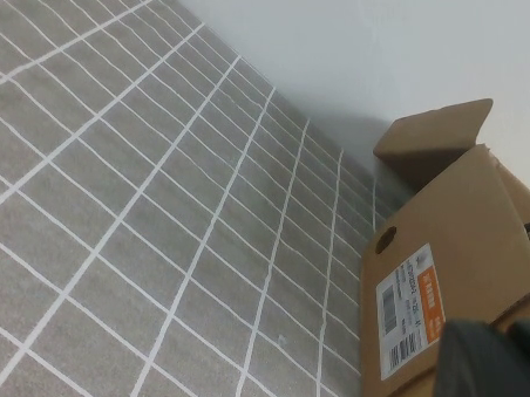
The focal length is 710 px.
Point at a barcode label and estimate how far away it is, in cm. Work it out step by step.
Pixel: (405, 348)
Opposite edges: (390, 359), (416, 340)
Apparent size = √((416 - 390)² + (359 - 340)²) = 32 px
True size ≈ 1.9 cm
Distance = focal length · true size / apparent size = 710 · 1.9 / 32 = 42.2 cm
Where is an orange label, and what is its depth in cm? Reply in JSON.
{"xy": [432, 298], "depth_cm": 43.1}
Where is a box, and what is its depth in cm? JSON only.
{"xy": [473, 248], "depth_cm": 43.5}
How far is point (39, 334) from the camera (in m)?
0.287
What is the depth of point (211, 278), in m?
0.405
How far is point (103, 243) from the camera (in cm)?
35.8
